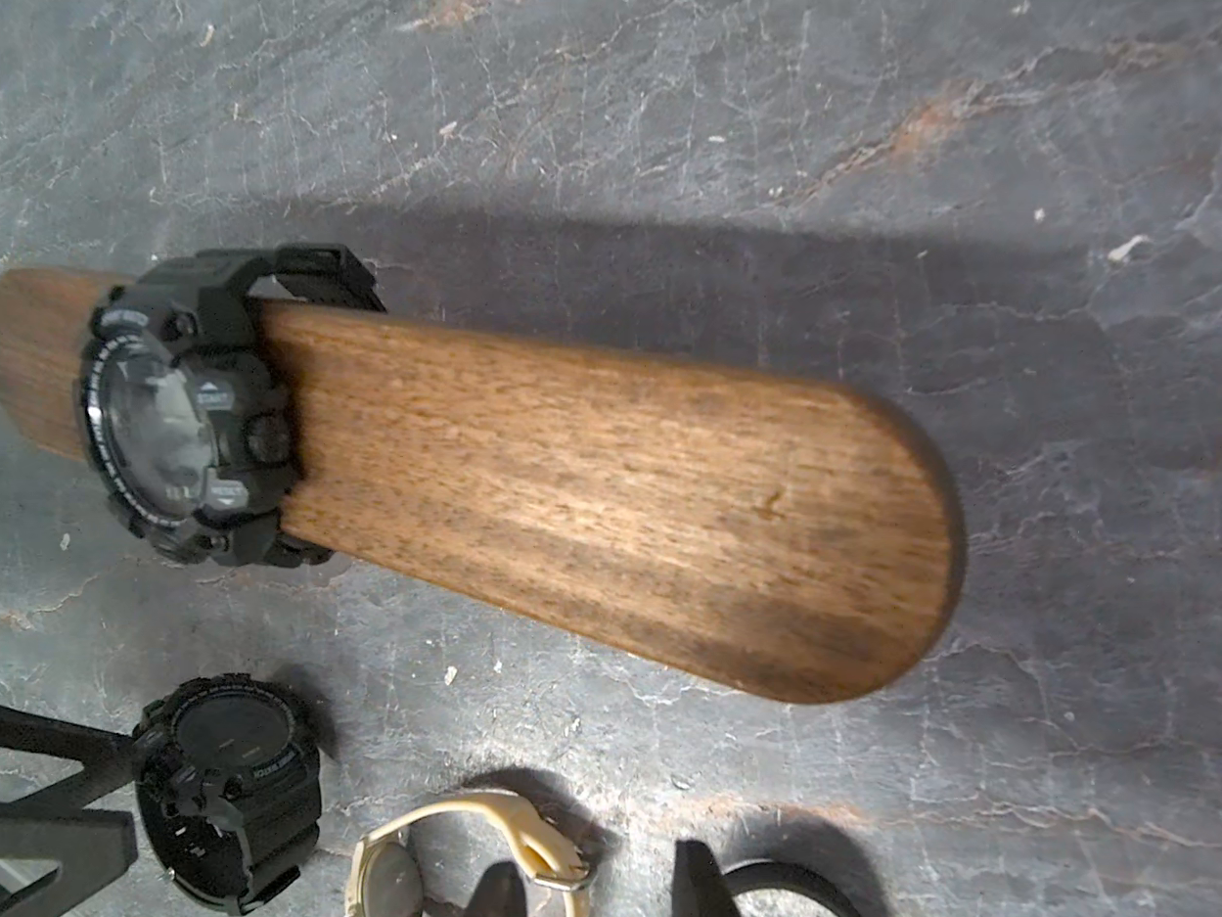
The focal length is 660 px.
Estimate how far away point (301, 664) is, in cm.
25.4
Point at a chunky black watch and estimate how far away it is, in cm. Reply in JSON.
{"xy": [181, 400], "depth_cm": 13.5}
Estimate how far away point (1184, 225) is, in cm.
15.1
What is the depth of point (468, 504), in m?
0.13
